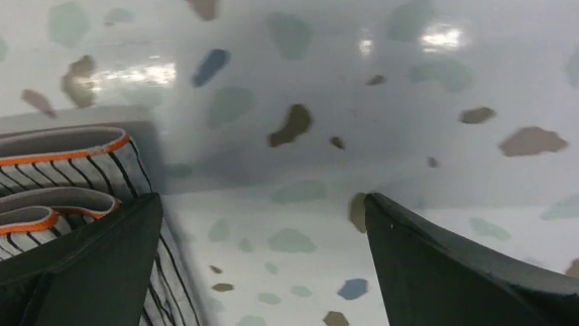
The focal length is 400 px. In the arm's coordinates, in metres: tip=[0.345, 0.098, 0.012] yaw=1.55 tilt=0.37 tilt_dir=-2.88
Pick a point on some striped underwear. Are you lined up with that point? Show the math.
Striped underwear: pixel (17, 192)
Spot straight below the gripper: (261, 193)
Offset right in the picture ≈ -0.092 m
Offset up in the picture ≈ 0.003 m
Picture right, in the arm's axes = (cos(yaw), sin(yaw)) = (cos(1.55), sin(1.55)) = (0.021, 1.000)
Picture up, in the arm's axes = (-sin(yaw), cos(yaw)) = (-1.000, 0.021)
Move = offset right × picture right + offset up × picture up = -0.092 × (0.021, 1.000) + 0.003 × (-1.000, 0.021) = (-0.005, -0.092) m
New position = tip + move = (0.345, 0.098) + (-0.005, -0.092) = (0.340, 0.006) m
Length of the move = √((-0.005)² + (-0.092)²) = 0.092 m
Lined up (within 0.02 m)? 0.092 ≥ 0.02, so no
